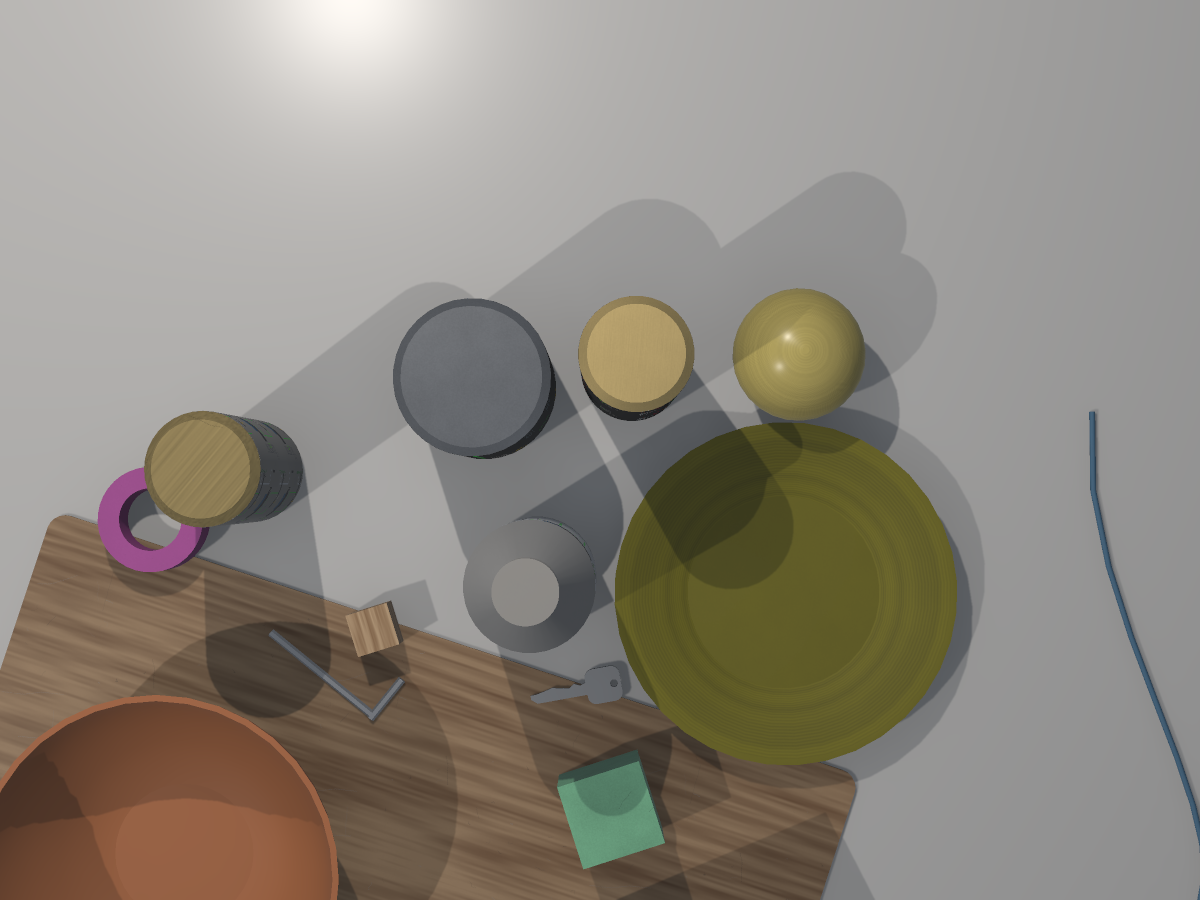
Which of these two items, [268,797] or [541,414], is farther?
[268,797]

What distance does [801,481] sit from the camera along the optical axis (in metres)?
1.00

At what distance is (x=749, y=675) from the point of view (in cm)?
100.7

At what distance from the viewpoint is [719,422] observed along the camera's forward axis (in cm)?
101.6

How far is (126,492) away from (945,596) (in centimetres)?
42.2

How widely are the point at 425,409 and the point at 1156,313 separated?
39.1cm

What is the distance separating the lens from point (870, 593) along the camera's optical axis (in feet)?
3.31

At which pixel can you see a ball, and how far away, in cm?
(799, 354), 95.0 cm

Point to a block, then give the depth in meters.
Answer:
[610,809], 0.968 meters

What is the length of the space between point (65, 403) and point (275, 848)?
0.839 feet

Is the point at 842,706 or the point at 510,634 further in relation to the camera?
the point at 842,706

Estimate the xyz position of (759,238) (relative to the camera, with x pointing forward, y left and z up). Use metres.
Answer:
(1.018, -0.083, 0.111)

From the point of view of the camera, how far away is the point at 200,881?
1006mm

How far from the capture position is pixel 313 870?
98.0 centimetres

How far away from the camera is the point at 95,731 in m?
0.97

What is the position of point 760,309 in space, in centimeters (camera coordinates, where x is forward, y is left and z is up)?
(96.9, -8.0, 7.0)

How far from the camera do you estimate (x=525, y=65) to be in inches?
40.13

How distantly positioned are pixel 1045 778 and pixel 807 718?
13.0 cm
